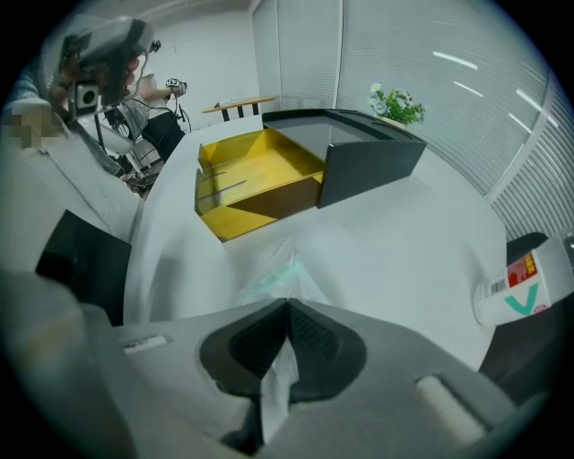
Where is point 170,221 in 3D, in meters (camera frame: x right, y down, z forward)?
(-0.175, -0.014, 0.165)

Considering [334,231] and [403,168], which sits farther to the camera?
[403,168]

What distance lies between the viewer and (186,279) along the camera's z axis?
0.394 feet

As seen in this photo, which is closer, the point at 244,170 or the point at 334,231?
the point at 334,231

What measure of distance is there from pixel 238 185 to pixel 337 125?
0.208 meters

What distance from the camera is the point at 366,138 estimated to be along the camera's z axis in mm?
166

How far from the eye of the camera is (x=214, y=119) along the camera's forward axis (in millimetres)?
1958

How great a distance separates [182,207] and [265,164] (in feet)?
0.509

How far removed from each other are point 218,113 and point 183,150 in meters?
2.680

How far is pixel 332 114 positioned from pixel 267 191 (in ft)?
0.856

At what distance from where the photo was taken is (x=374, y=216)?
6.28 inches

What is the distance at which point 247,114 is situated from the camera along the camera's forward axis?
2148 mm

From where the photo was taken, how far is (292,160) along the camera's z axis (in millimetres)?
224

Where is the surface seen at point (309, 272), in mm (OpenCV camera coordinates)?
(21, 39, 125)

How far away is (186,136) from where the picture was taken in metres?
0.433

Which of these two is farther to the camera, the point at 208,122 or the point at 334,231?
the point at 208,122

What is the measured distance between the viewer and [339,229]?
149mm
